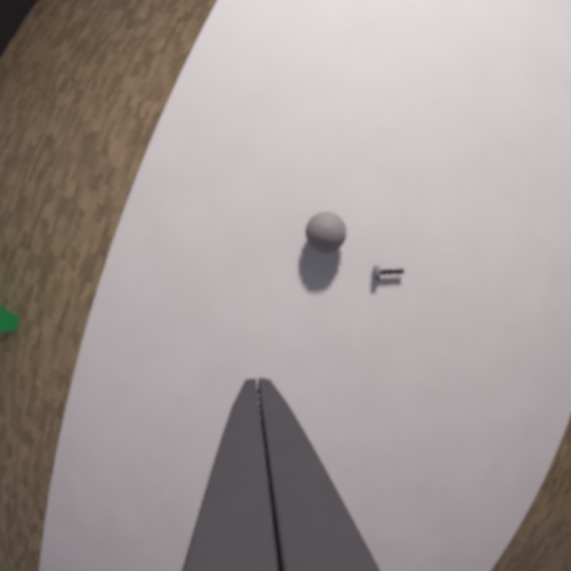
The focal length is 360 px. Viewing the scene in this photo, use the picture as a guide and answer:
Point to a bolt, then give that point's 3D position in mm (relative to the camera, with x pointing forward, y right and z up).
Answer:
[385,272], at (342, 98, 11)

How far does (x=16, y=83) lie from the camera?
1.450 metres

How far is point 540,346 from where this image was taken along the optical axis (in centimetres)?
33.7

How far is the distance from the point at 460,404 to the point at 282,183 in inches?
11.78

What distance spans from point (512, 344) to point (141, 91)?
1.676 m

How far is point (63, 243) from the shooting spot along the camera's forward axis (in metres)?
1.355

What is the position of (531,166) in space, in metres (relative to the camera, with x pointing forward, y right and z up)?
(0.350, 0.302, 0.135)

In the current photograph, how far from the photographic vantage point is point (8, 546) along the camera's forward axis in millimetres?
1264

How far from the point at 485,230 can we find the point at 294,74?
27.7cm

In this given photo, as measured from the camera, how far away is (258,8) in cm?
38.1

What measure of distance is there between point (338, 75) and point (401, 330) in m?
0.291

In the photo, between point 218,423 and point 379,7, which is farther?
point 379,7

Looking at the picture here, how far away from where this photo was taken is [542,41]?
1.179ft

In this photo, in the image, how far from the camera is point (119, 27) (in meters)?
1.429

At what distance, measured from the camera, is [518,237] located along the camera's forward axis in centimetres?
34.6

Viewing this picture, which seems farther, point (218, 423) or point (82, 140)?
point (82, 140)

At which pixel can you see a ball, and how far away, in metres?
(326, 232), 0.317 metres

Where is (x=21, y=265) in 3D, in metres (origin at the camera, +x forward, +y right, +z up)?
(1.361, -1.233, 0.085)
